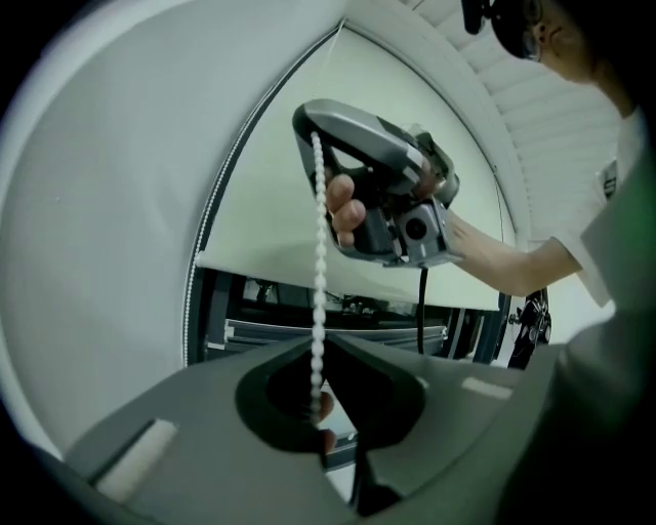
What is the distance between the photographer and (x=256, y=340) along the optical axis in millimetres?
245

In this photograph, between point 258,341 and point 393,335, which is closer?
point 258,341

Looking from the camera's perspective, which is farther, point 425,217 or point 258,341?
point 258,341

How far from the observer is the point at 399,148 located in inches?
3.59

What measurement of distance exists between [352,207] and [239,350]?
0.955 feet

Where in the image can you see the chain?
[319,257]

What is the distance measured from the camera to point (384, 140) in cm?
8.7

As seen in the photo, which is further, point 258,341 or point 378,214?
point 258,341

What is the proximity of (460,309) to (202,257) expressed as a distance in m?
0.821

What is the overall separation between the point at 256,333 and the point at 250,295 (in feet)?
0.228

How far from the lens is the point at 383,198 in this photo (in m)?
0.141

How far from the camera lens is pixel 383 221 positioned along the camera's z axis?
139 millimetres

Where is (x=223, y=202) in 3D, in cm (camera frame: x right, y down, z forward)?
(-15.9, -9.0, 20.3)

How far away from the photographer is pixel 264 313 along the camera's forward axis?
26.8 cm

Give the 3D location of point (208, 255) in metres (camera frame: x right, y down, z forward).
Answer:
(-0.173, -0.008, 0.193)

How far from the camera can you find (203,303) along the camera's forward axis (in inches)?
7.90

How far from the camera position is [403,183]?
11.8 cm

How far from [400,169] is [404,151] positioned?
0.63 inches
